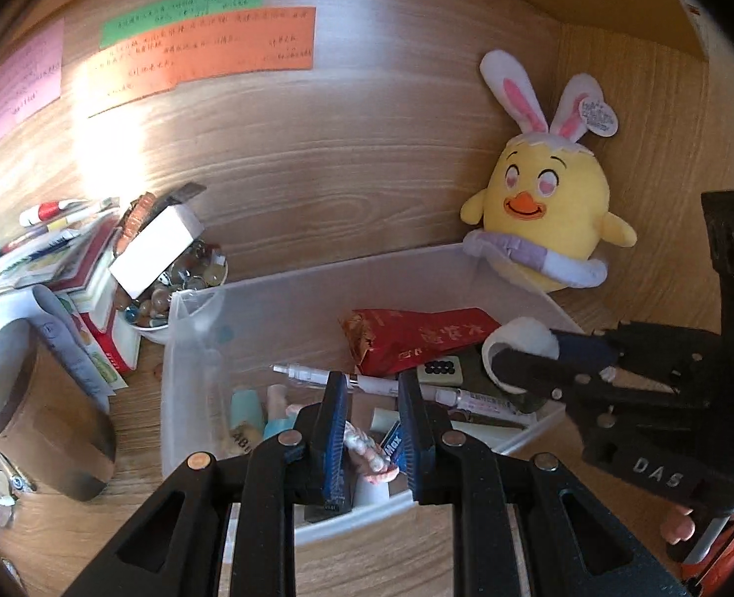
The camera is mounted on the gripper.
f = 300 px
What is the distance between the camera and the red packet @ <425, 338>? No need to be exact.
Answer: The camera is 22 cm from the red packet @ <425, 338>.
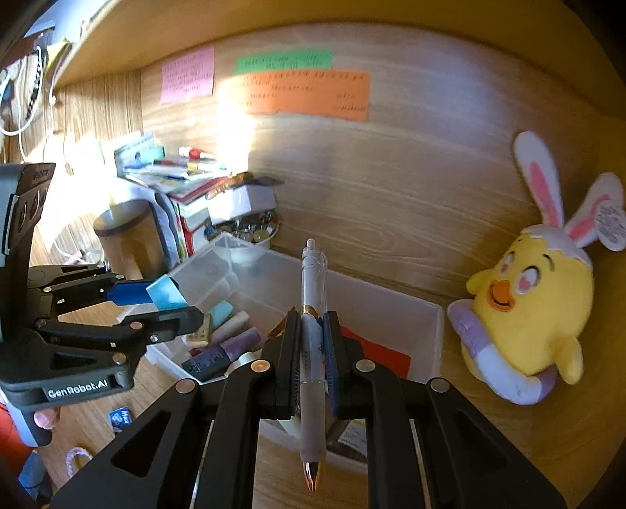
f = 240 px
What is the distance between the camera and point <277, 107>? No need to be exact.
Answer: The camera is 27 cm from point <277, 107>.
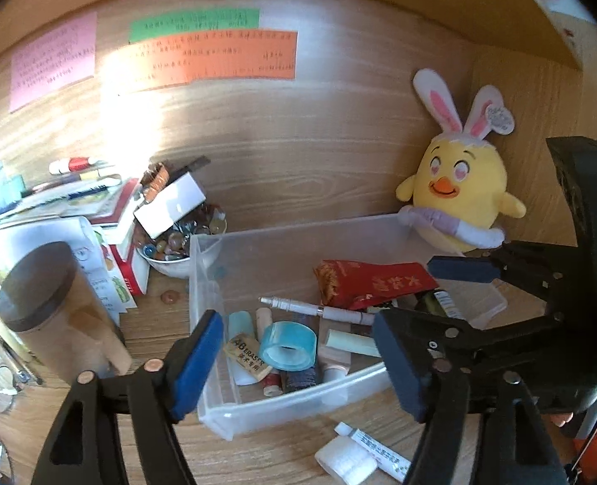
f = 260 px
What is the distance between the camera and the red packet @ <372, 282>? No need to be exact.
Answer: The camera is 25 cm from the red packet @ <372, 282>.
